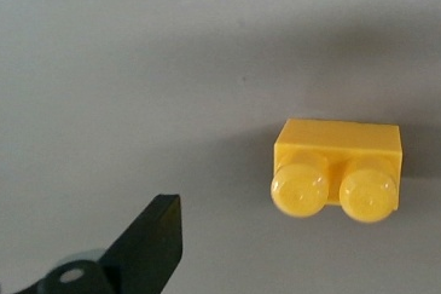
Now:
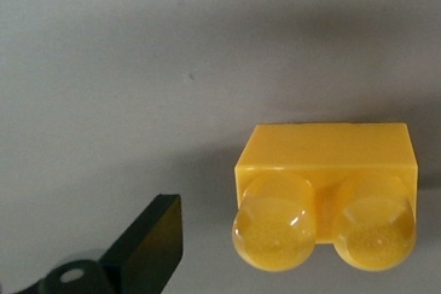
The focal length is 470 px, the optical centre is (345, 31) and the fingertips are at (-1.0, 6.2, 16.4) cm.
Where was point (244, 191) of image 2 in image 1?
[279, 162]
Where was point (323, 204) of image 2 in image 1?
[334, 175]
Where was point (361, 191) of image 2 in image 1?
[362, 166]
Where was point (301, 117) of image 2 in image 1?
[321, 115]
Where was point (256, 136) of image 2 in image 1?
[288, 125]
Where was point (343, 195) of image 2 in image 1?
[349, 168]
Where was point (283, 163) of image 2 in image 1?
[307, 144]
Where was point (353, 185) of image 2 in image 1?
[356, 162]
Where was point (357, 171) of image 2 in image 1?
[360, 153]
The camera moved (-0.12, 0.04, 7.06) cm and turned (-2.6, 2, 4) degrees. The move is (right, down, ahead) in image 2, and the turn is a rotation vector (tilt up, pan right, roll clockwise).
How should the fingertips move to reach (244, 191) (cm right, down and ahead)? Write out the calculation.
Same point in image 1: (279, 162)
Lens distortion: small
With the camera's turn undone = (279, 162) rotated by (2.6, -2, -4) degrees = (272, 145)
Disparity in y = 145 − 191 = -46 px
Pixels from centre = 145 − 31 = 114 px
Depth = (focal length × move down − pixels from centre × move ahead) / disparity = (470 × 0.04 − 114 × 7.06) / (-46) = (18.8 − 804.84) / (-46) = -786.04 / (-46) = 17.1 cm
Right of the camera = (x − centre x) × depth / focal length = (244 − 345) × 17.1 / 470 = -3.7 cm
Down from the camera = (y − centre y) × depth / focal length = (191 − 31) × 17.1 / 470 = 5.8 cm
From the fingertips = (right, down, depth) − fingertips = (-3.7, 5.8, 17.1) − (-1.0, 6.2, 16.4) = (-2.7, -0.4, 0.7) cm
Would the fingertips close on that exact spot? maybe
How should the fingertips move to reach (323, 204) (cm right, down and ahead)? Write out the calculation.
Same point in image 1: (334, 175)
Lens distortion: small
With the camera's turn undone = (334, 175) rotated by (2.6, -2, -4) degrees = (327, 153)
Disparity in y = 153 − 204 = -51 px
Pixels from centre = 153 − 31 = 122 px
Depth = (focal length × move down − pixels from centre × move ahead) / disparity = (470 × 0.04 − 122 × 7.06) / (-51) = (18.8 − 861.32) / (-51) = -842.52 / (-51) = 16.5 cm
Right of the camera = (x − centre x) × depth / focal length = (323 − 345) × 16.5 / 470 = -0.8 cm
Down from the camera = (y − centre y) × depth / focal length = (204 − 31) × 16.5 / 470 = 6.1 cm
From the fingertips = (right, down, depth) − fingertips = (-0.8, 6.1, 16.5) − (-1.0, 6.2, 16.4) = (0.2, -0.1, 0.1) cm
Would the fingertips close on that exact spot? yes
